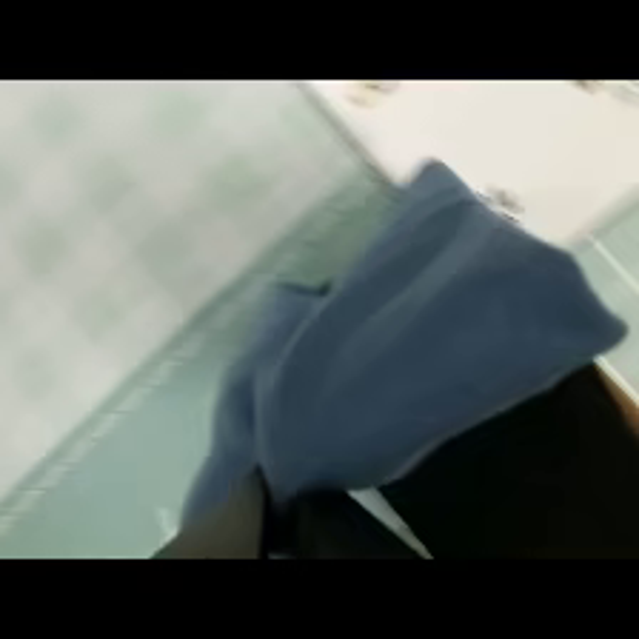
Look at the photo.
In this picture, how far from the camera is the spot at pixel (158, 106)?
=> 56.6 cm
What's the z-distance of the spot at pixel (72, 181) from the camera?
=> 58.6 cm
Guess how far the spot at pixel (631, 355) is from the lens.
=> 49.5 cm
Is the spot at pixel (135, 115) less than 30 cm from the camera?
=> no
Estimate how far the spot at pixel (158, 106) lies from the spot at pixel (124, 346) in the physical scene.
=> 21.2 cm
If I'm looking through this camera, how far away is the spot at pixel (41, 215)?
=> 59.4 cm
